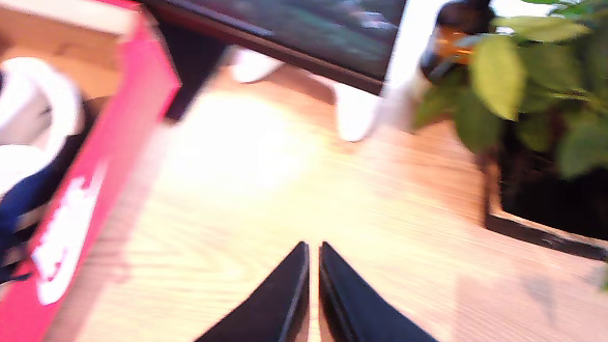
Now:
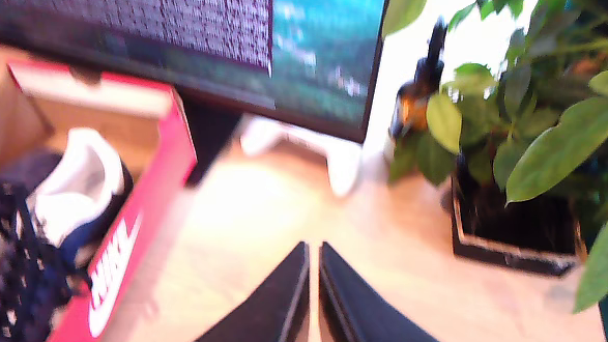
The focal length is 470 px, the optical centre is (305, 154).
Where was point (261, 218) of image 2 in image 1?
[255, 166]
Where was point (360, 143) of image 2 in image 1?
[379, 88]
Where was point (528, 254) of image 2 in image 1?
[576, 239]
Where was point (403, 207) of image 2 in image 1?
[426, 161]
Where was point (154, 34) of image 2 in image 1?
out of view
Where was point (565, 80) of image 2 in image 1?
out of view
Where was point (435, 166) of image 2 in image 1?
[475, 128]
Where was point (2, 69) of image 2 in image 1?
out of view
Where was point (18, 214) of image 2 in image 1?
out of view
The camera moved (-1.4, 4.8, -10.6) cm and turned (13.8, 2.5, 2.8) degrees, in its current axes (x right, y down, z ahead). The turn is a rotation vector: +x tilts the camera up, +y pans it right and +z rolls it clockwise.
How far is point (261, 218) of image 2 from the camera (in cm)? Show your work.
Same point in image 1: (255, 166)
Lens distortion: small
With the camera's turn undone = (255, 166) rotated by (-13.8, -2.5, -2.8) degrees = (235, 286)
Shift in y = 286 - 218 = 68 px
Pixels from centre = 286 - 154 = 132 px
Depth = (focal length * move down - pixels from centre * move ahead) / shift = (470 * 4.8 - 132 * (-10.6)) / 68 = (2256 - (-1399.2)) / 68 = 3655.2 / 68 = 53.8 cm
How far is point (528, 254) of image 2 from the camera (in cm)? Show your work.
Same point in image 1: (576, 239)
Lens distortion: small
With the camera's turn undone = (576, 239) rotated by (-13.8, -2.5, -2.8) degrees = (574, 346)
Shift in y = 346 - 254 = 92 px
Pixels from centre = 346 - 154 = 192 px
Depth = (focal length * move down - pixels from centre * move ahead) / shift = (470 * 4.8 - 192 * (-10.6)) / 92 = (2256 - (-2035.2)) / 92 = 4291.2 / 92 = 46.6 cm
